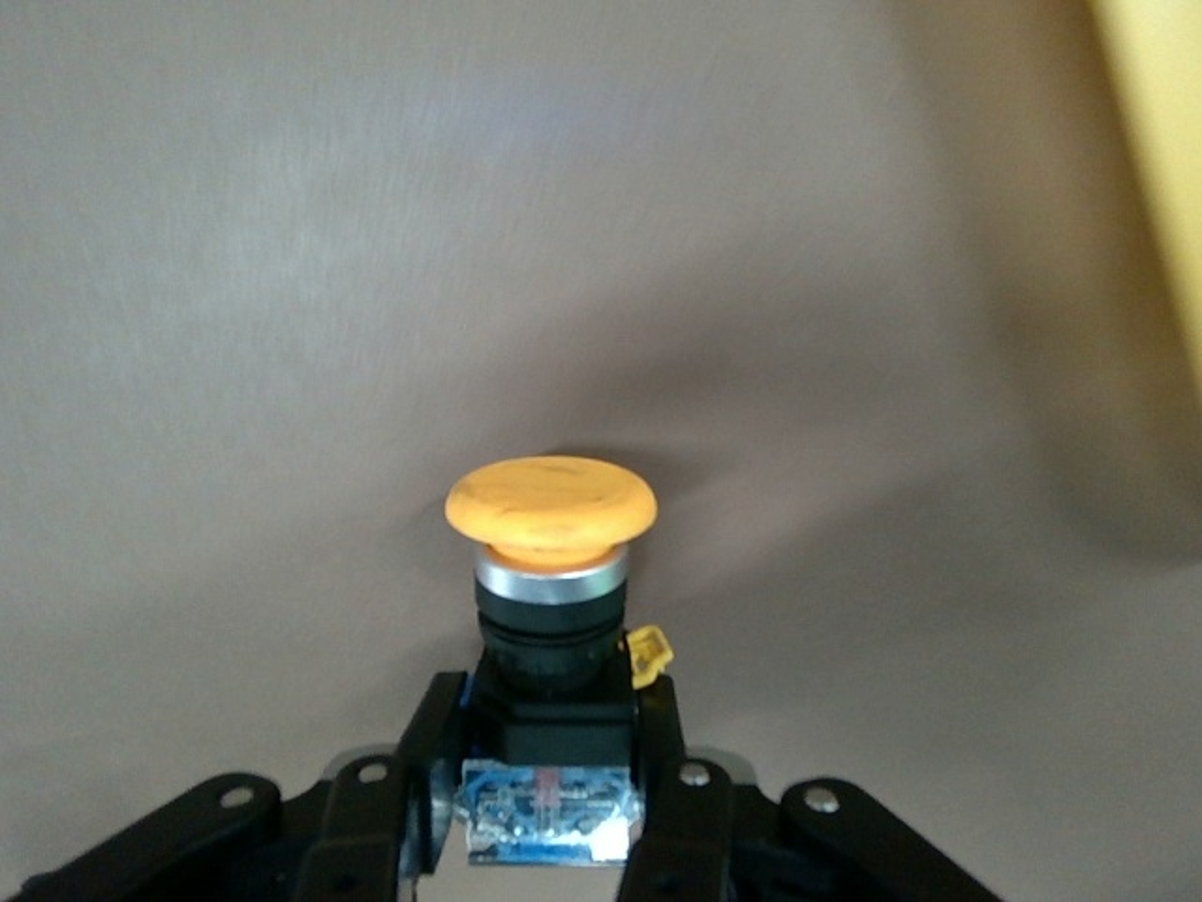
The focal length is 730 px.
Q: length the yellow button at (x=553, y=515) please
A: Around 39 mm.
